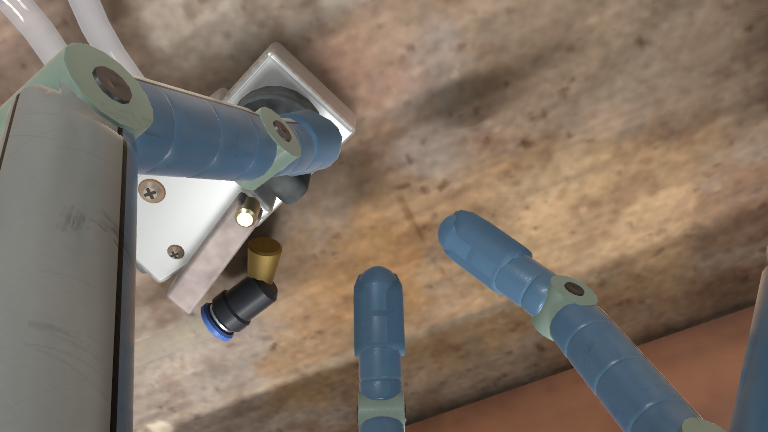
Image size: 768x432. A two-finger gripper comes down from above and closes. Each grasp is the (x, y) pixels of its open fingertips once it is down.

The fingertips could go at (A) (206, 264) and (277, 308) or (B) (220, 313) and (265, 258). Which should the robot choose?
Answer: A

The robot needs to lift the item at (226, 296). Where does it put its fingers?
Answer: [[209, 241], [303, 296]]

